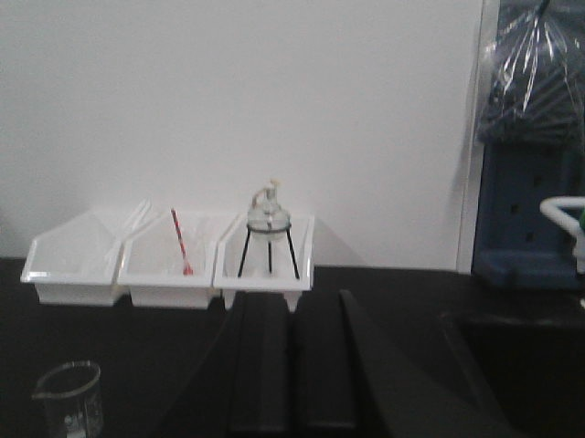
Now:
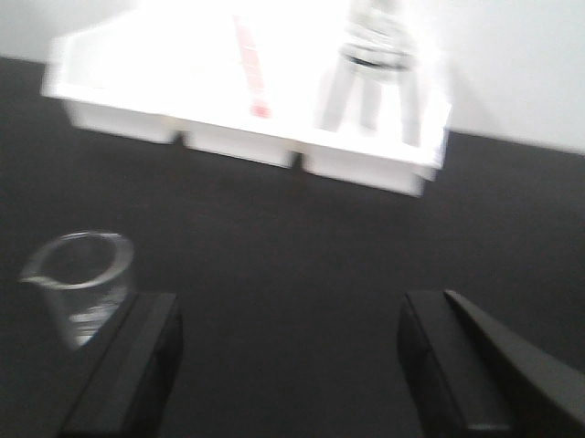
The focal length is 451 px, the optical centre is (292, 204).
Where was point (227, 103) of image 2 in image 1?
[161, 270]
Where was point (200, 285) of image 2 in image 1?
[149, 397]
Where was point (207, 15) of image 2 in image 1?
[143, 209]
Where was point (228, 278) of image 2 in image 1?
[169, 390]
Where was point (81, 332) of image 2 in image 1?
[68, 430]
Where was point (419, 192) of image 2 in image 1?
hidden
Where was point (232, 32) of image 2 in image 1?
[162, 218]
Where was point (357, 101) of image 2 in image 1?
[259, 256]
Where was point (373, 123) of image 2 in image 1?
[272, 270]
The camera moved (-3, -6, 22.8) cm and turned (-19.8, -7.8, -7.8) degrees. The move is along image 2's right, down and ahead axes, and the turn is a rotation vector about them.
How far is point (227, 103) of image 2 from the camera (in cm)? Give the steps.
In image 1: (161, 270)
Lens distortion: small
Corrected for the turn = (161, 270) rotated by (19.8, 7.8, 7.8) degrees = (227, 99)
Shift in y = 99 - 103 = -4 px, too small to triangulate
Depth ≈ 64.2 cm
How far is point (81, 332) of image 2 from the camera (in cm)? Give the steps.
In image 1: (68, 430)
Lens distortion: small
Corrected for the turn = (68, 430) rotated by (19.8, 7.8, 7.8) degrees = (142, 228)
Shift in y = 228 - 332 = -104 px
Pixels from centre = 228 - 204 = 24 px
Depth = (focal length · move down - pixels from centre · move ahead) / shift = (451 · (-6) - 24 · 22.8) / (-104) = (-2706 - 547.2) / (-104) = -3253.2 / (-104) = 31.3 cm
